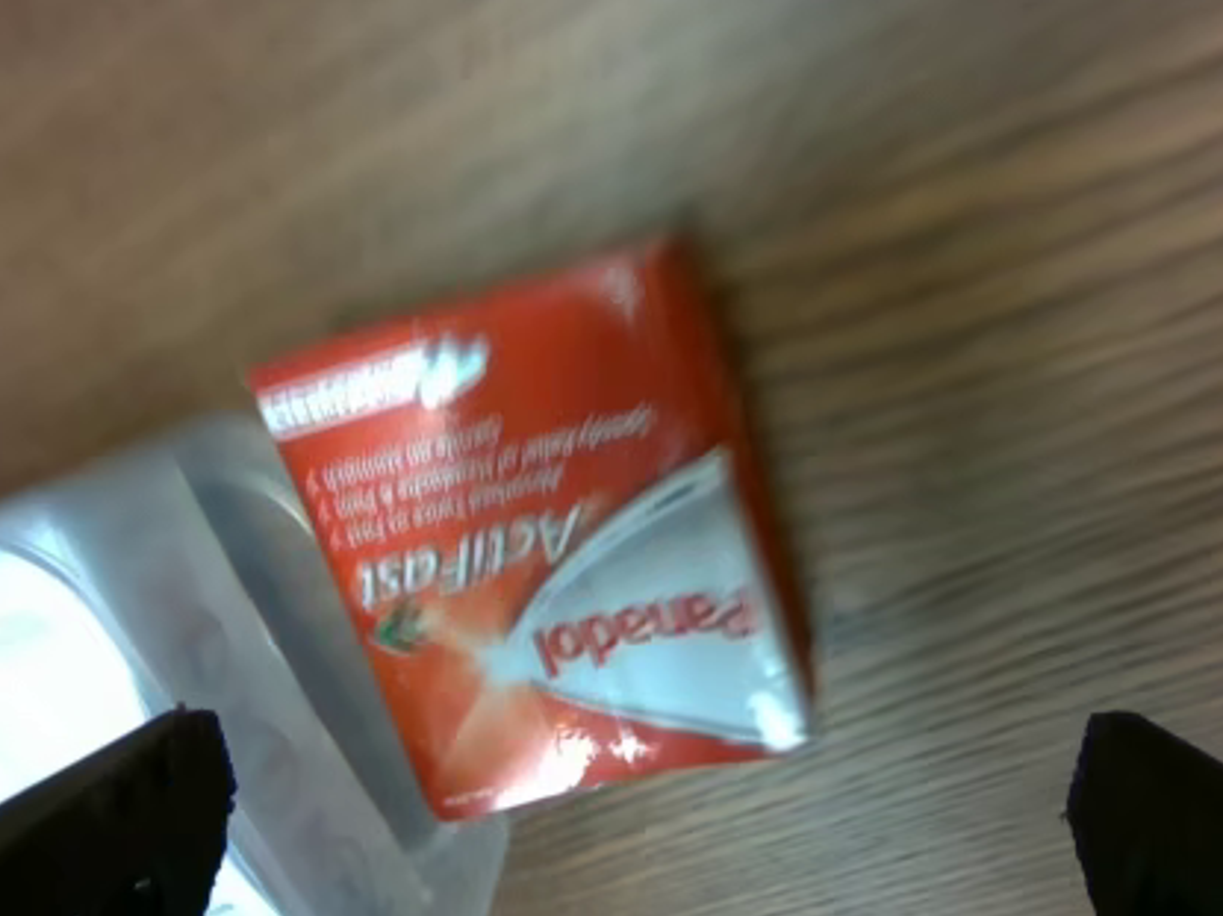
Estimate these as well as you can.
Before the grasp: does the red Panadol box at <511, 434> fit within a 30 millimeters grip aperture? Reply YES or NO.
NO
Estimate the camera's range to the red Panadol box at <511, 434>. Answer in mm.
139 millimeters
